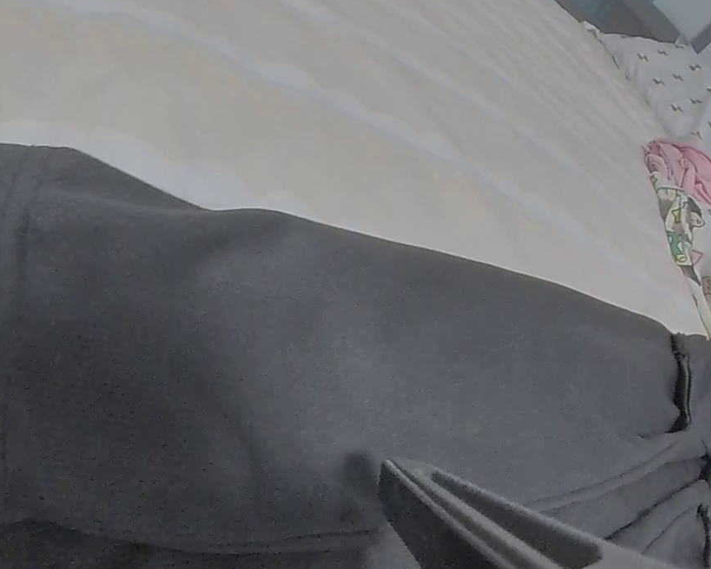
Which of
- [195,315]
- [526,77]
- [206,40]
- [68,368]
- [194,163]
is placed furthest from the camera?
[526,77]

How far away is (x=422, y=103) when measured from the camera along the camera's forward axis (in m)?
0.239

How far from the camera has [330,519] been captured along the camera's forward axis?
0.101 m

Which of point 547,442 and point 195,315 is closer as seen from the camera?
point 195,315

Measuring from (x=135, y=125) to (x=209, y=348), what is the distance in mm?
78

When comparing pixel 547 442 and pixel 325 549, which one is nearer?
pixel 325 549

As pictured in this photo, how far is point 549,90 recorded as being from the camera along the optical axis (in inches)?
18.08

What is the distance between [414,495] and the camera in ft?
0.294

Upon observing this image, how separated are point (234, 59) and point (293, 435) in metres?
0.147

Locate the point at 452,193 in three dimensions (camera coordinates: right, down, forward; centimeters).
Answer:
(4.8, -4.2, 21.3)

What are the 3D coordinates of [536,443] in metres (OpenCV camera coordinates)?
(0.071, 0.058, 0.164)

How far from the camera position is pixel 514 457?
151 mm

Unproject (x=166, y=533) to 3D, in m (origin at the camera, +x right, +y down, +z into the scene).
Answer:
(-0.035, 0.053, 0.076)

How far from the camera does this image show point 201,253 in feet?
0.327

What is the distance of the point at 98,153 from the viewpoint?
0.342ft

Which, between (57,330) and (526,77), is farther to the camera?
(526,77)

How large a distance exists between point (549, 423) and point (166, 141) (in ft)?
0.586

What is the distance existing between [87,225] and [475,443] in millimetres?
131

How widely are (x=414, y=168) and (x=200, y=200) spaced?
113mm

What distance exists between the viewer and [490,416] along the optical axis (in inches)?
5.92

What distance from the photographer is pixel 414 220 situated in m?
0.184

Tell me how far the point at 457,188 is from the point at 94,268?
18.0 cm

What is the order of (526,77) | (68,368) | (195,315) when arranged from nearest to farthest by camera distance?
(68,368), (195,315), (526,77)
